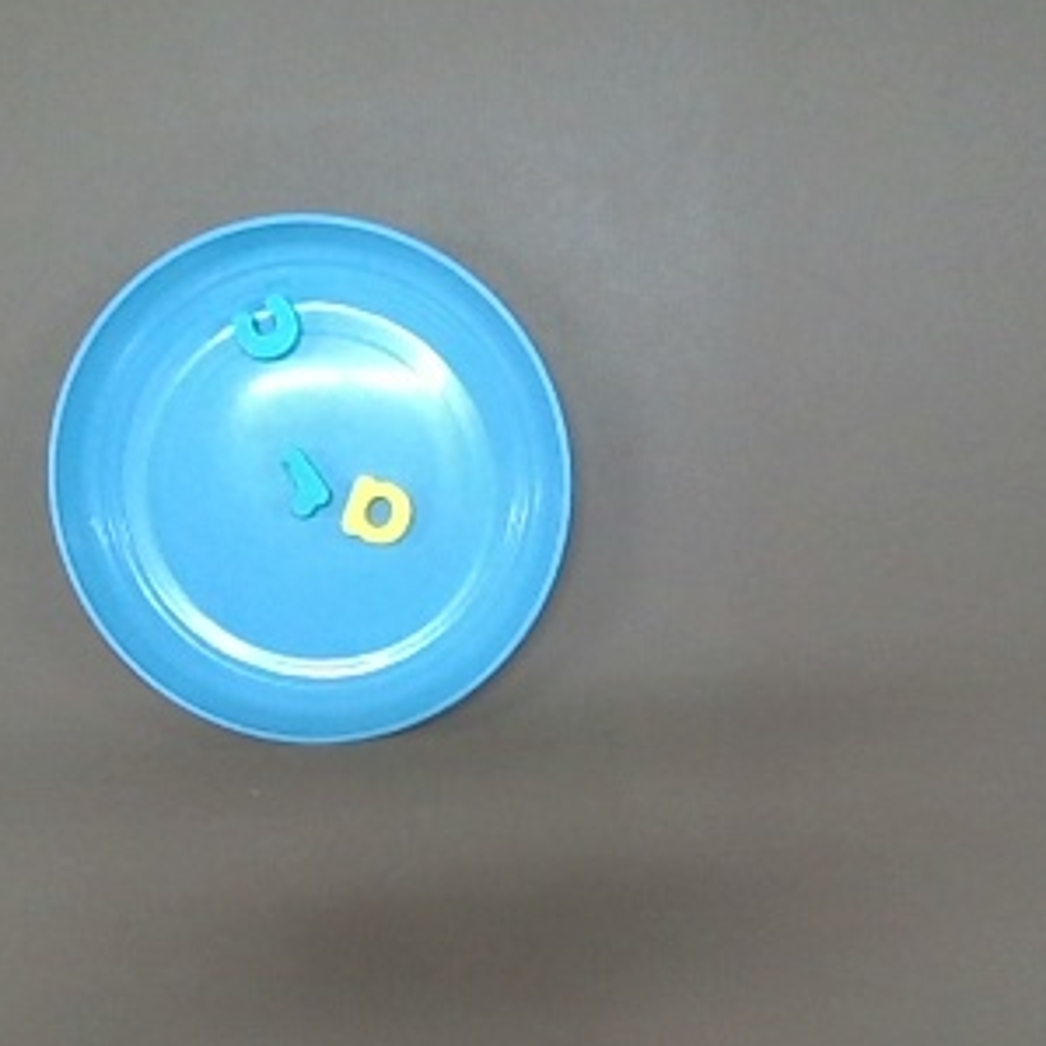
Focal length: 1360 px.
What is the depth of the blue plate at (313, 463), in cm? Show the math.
True size: about 19.7 cm
Edge pixels: (311, 218), (311, 739)
Size in the image = 739 - 218 = 521 px
Depth = focal length * true size / size in the image = 1360 * 19.7 / 521 = 51.4 cm
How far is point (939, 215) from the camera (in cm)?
51.7
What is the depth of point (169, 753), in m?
0.557
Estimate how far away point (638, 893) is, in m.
0.567
